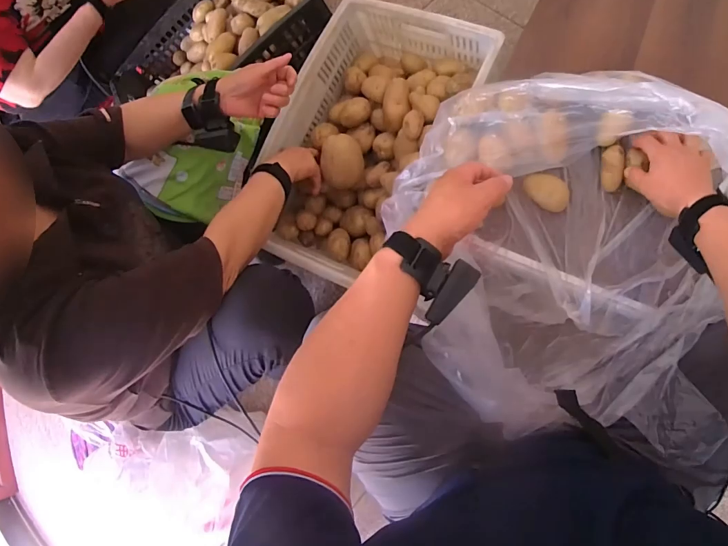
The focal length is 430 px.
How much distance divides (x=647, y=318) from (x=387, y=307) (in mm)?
396

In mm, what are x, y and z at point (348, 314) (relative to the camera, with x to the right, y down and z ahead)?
(-15, 37, 383)

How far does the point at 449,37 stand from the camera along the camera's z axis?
668mm

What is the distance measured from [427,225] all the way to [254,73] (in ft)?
1.12

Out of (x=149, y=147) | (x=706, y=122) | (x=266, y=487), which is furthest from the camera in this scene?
(x=149, y=147)

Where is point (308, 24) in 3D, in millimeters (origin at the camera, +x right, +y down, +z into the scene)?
(-146, -477, 743)

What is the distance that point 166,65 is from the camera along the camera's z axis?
912 mm

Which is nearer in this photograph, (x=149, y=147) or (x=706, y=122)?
(x=706, y=122)

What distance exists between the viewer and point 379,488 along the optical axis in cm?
47.1

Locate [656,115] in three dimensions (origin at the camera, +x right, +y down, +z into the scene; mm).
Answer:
(346, -195, 400)

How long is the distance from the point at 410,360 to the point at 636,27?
2.115 feet

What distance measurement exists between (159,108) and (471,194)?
46.1 centimetres

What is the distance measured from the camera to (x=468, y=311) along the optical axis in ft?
1.81

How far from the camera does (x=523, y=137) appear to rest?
0.53m

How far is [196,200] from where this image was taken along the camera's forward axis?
0.68 meters

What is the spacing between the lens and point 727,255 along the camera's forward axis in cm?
31.3

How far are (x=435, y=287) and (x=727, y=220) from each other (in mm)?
320

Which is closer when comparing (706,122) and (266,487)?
(266,487)

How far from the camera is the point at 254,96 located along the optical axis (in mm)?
562

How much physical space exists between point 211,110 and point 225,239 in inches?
7.26

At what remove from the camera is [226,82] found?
0.53m

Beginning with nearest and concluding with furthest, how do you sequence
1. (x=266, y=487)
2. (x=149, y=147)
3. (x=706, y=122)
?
(x=266, y=487) → (x=706, y=122) → (x=149, y=147)
